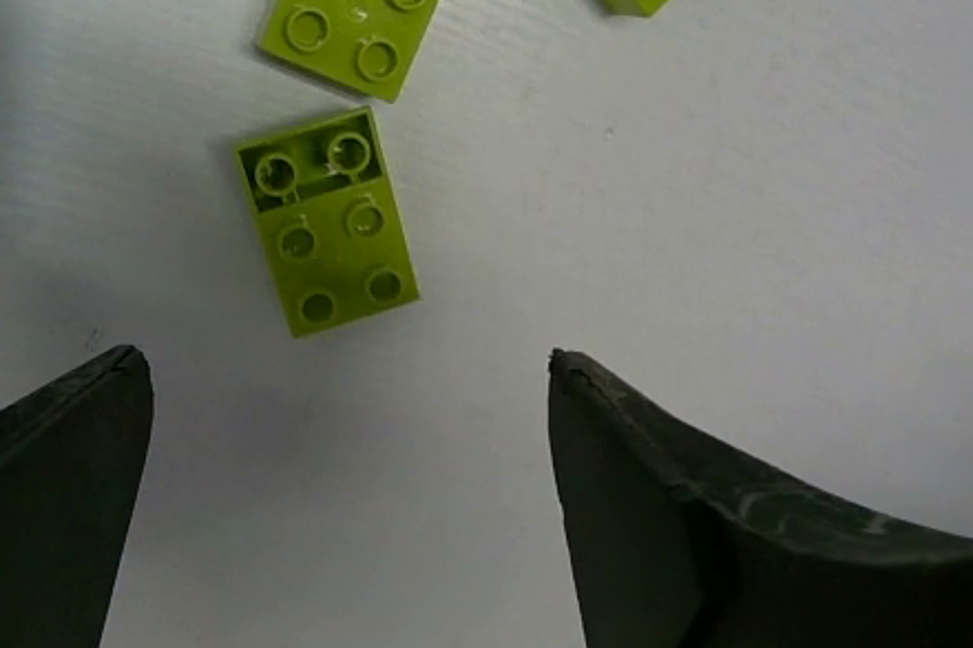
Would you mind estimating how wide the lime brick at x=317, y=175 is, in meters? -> 0.031 meters.
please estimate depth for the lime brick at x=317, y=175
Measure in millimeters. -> 196 millimeters.
